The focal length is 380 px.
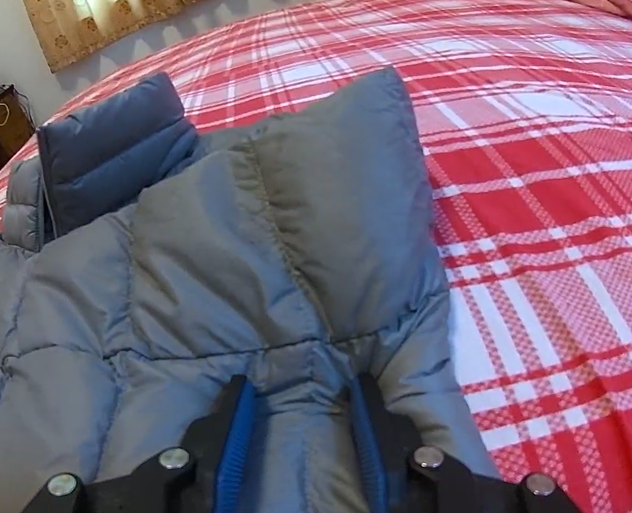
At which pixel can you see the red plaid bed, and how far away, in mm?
(589, 216), 153 mm

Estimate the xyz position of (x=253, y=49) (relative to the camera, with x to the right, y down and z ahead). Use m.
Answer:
(-0.099, -0.351, 0.561)

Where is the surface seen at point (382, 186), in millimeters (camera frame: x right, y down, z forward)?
(23, -25, 129)

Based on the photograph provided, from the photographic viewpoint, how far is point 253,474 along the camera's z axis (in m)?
0.093

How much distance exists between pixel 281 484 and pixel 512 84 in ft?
1.082

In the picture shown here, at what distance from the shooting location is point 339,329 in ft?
0.385

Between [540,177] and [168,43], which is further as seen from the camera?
[168,43]

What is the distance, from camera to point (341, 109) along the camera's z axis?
0.459 feet

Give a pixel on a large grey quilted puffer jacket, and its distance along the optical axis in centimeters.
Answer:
(162,278), 13.2 centimeters

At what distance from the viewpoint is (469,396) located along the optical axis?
11.4 centimetres

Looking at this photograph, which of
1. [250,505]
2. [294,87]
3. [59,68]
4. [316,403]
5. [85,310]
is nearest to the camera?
[250,505]

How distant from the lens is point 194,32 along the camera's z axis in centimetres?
172.1

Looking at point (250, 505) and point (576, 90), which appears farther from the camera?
point (576, 90)

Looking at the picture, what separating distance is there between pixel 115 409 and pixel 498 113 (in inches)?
11.19

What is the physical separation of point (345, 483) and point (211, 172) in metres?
0.118

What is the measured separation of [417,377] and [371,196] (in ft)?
0.200

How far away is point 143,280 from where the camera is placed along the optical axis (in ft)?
0.450

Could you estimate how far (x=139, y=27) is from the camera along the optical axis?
5.150 ft

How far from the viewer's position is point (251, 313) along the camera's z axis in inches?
4.74
